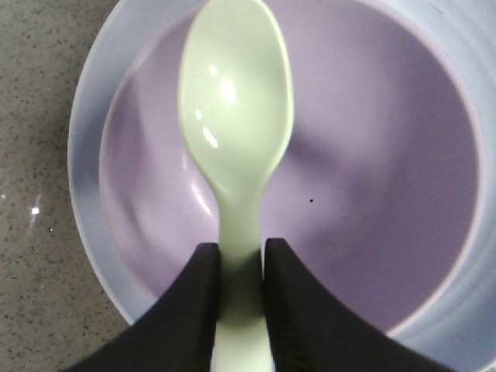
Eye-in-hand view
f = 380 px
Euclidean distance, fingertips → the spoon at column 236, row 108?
Close to 0.050 meters.

